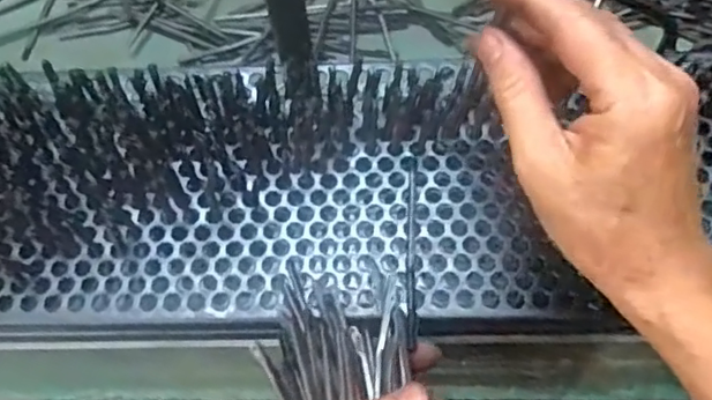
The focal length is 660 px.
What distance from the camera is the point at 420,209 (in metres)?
0.336

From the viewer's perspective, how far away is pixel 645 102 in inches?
8.90

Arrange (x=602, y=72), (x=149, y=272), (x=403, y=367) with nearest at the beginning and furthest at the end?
1. (x=602, y=72)
2. (x=403, y=367)
3. (x=149, y=272)

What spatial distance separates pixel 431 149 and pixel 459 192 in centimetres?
2.7

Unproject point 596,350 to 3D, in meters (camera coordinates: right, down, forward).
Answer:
(0.137, 0.086, 0.395)

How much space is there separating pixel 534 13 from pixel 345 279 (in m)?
0.152

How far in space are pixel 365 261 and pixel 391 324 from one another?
1.40 inches

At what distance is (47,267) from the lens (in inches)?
12.95

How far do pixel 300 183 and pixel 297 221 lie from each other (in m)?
0.020

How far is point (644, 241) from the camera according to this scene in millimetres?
245

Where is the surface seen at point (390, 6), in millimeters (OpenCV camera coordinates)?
(25, -142, 477)

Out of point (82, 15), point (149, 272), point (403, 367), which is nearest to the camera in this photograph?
point (403, 367)

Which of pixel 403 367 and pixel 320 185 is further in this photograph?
pixel 320 185

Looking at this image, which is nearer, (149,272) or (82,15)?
(149,272)

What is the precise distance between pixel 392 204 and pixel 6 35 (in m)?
0.333

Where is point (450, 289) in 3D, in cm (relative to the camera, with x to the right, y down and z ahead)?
(4.4, 4.2, 32.2)

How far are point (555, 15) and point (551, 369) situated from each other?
229 millimetres

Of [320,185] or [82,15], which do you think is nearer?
[320,185]

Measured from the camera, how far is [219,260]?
13.02 inches

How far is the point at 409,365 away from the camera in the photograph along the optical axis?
30.0cm

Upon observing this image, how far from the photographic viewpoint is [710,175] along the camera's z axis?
340 mm

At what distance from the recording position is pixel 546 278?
1.058 ft

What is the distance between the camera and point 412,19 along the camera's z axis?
474 millimetres
